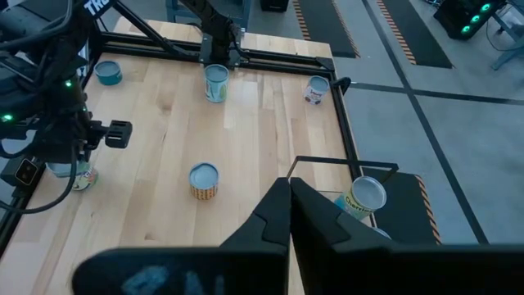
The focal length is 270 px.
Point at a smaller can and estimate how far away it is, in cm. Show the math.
Position in the image: (317, 88)
Edge pixels: (311, 103), (322, 77)
Span in the image = √((322 − 311)² + (103 − 77)²) = 28 px
Physical span ≈ 8.6 cm
Distance = focal length × physical span / span in the image = 270 × 8.6 / 28 = 82.9 cm
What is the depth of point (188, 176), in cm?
55.9
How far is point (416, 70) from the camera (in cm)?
251.9
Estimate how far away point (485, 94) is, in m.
2.487
